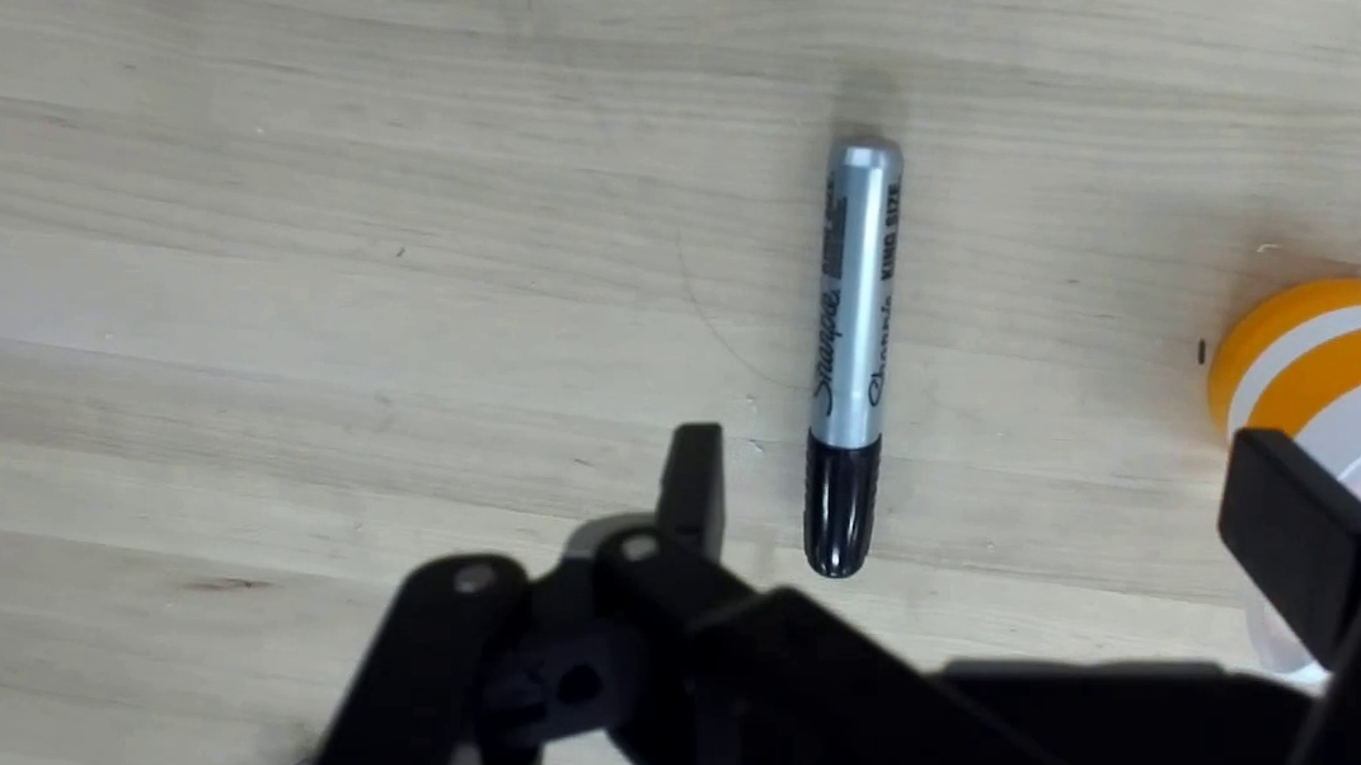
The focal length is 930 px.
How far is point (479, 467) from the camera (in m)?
0.33
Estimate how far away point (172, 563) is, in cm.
35.8
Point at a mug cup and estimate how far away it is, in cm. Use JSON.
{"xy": [1356, 366], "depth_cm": 22.6}
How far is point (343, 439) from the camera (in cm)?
32.5
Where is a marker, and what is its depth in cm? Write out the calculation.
Position in the image: (859, 323)
Opposite edges: (817, 354), (885, 359)
Size in the image = √((885 - 817)² + (359 - 354)²) = 68 px
Physical size ≈ 2.0 cm
Depth = focal length × physical size / size in the image = 930 × 2.0 / 68 = 27.4 cm
